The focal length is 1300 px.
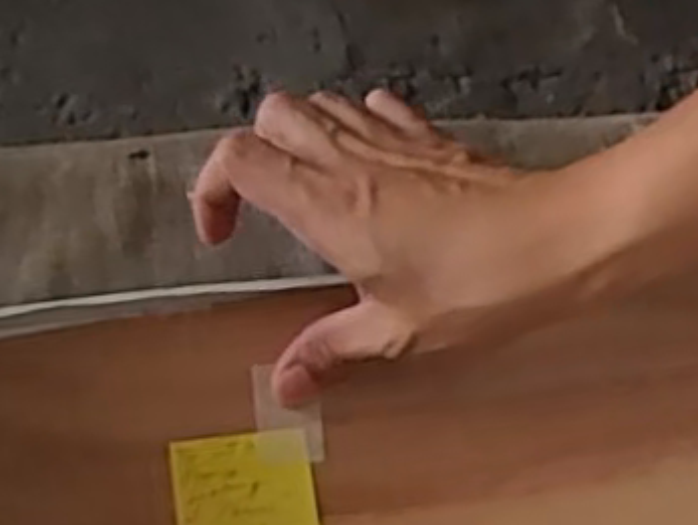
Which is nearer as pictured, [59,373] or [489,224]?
[489,224]

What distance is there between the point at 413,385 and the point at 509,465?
0.047 meters

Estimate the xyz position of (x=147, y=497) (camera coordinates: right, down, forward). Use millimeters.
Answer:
(-74, 87, 474)

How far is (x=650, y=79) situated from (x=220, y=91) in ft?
1.518

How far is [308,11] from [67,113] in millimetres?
284

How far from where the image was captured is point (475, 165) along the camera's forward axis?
46.3 cm

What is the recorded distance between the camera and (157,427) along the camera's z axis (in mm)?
485

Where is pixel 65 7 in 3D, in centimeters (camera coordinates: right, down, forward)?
(-31.8, -28.6, 144.8)

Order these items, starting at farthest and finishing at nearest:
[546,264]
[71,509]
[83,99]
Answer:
[83,99] > [71,509] > [546,264]

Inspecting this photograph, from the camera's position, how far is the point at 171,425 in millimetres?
486

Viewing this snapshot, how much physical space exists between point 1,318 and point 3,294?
1.8 centimetres

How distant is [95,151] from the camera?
52.4cm

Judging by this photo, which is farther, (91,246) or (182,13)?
(182,13)

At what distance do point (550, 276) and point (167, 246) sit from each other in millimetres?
162

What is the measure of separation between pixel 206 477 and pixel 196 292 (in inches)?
2.82

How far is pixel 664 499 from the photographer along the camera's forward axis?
1.603 feet

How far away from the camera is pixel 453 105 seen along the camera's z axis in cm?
140.0

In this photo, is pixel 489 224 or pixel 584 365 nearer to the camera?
pixel 489 224

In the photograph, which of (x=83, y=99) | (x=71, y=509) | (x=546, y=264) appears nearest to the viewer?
(x=546, y=264)

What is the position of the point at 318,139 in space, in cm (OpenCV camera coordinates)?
(-1.1, -4.5, 47.8)

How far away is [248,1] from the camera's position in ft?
4.736

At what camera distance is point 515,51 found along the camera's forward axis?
1.438 m

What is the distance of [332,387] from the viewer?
49.4cm
